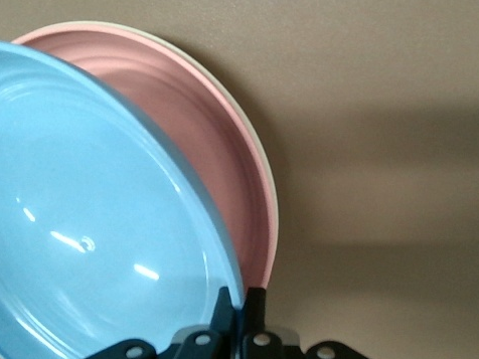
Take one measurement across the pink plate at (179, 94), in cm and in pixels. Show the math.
Physical span ≈ 15.1 cm
Edges: (78, 22), (277, 232)
Span in the image = sqrt((277 - 78)^2 + (232 - 22)^2) = 289 px
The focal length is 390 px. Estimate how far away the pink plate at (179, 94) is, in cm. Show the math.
Depth = focal length * physical span / span in the image = 390 * 15.1 / 289 = 20.4 cm
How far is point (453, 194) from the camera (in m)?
0.206
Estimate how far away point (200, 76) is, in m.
0.202
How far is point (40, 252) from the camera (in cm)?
20.9
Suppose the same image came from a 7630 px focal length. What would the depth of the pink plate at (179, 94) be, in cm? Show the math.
Depth = focal length * physical span / span in the image = 7630 * 15.1 / 289 = 398.7 cm
